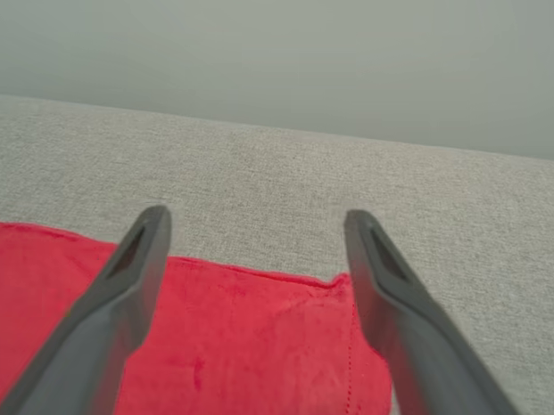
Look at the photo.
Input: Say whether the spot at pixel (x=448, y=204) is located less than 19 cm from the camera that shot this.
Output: Nope.
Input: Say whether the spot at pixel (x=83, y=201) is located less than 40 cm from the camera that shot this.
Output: Yep.
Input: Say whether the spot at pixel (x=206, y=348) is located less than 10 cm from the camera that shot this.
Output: Nope.
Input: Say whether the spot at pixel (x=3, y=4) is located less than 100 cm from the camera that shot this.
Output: Yep.
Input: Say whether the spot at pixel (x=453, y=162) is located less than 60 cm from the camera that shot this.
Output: Yep.
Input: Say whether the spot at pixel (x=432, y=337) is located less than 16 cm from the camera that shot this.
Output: Yep.
